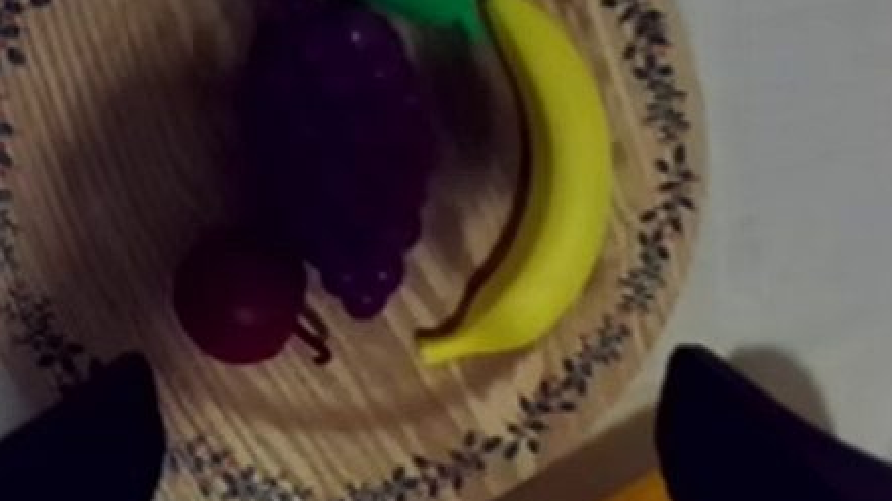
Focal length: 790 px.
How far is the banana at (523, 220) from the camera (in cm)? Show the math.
Actual span: about 12.7 cm
Edges: (498, 351), (561, 27)
Span in the image = sqrt((561 - 498)^2 + (351 - 27)^2) = 330 px
Distance = focal length * actual span / span in the image = 790 * 12.7 / 330 = 30.4 cm
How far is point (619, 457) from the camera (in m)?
0.351
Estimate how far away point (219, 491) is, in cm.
28.9
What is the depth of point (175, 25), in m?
0.274
